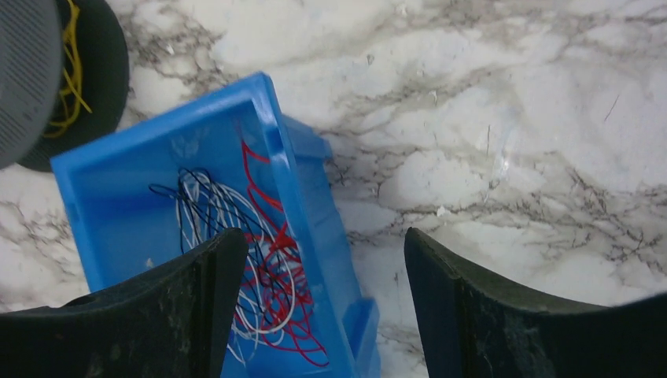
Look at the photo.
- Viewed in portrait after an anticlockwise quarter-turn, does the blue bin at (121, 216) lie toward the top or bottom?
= bottom
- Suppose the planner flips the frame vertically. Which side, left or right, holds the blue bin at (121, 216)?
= left
